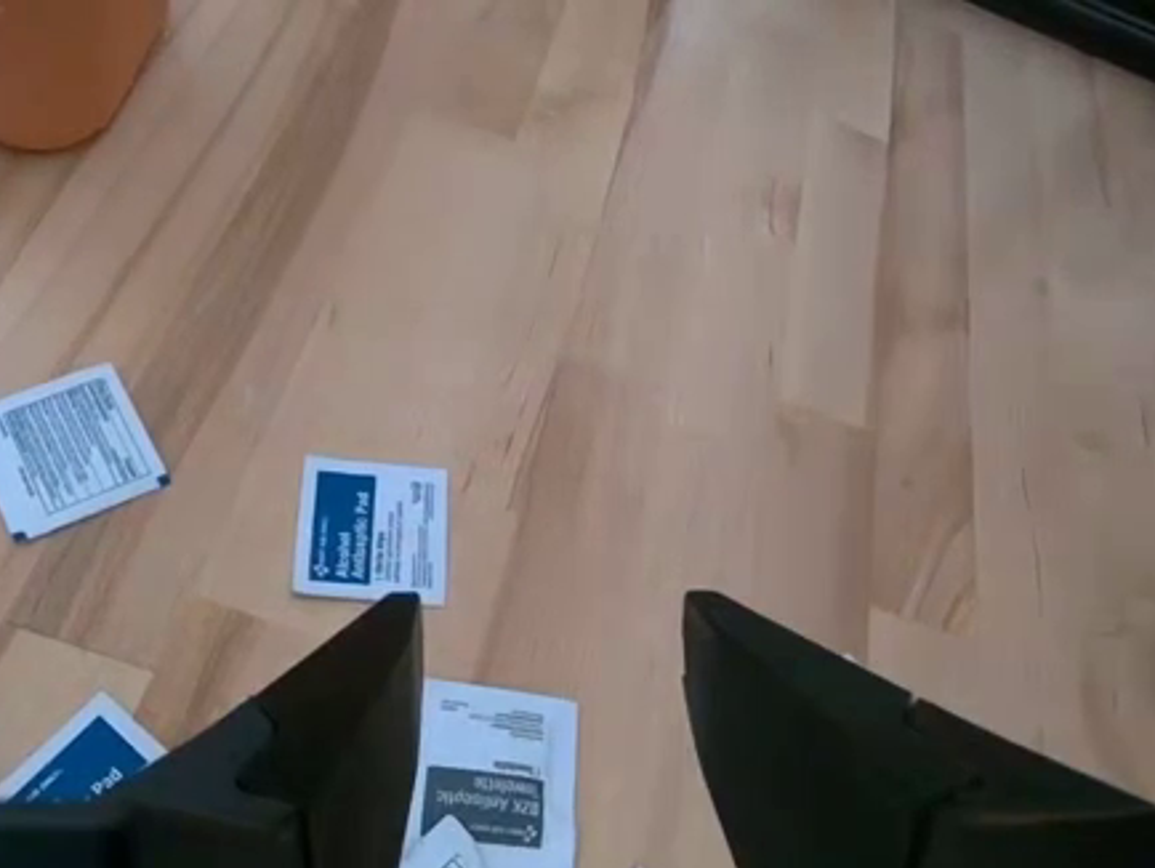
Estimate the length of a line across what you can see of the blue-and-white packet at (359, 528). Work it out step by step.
Physical span ≈ 5.1 cm
Edge pixels: (296, 524), (448, 536)
Span in pixels = √((448 − 296)² + (536 − 524)²) = 152 px
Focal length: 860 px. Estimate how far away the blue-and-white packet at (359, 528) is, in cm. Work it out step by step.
Depth = focal length × physical span / span in pixels = 860 × 5.1 / 152 = 28.9 cm
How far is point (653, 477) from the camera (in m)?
0.324
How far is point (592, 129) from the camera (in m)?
0.401
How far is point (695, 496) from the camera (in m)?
0.325
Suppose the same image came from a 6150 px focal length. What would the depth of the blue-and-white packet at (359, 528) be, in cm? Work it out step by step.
Depth = focal length × physical span / span in pixels = 6150 × 5.1 / 152 = 206.3 cm
